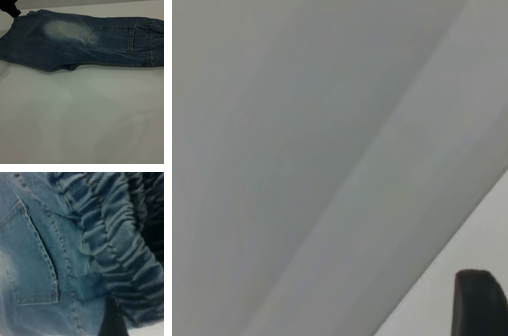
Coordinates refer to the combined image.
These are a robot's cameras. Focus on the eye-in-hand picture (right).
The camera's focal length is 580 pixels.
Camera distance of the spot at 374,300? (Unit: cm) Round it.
approx. 29 cm

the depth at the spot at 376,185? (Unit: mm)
approx. 304 mm

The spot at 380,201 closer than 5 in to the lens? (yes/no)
no

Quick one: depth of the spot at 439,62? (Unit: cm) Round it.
approx. 29 cm

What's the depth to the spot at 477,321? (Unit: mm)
approx. 100 mm

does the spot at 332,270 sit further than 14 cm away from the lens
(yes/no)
yes

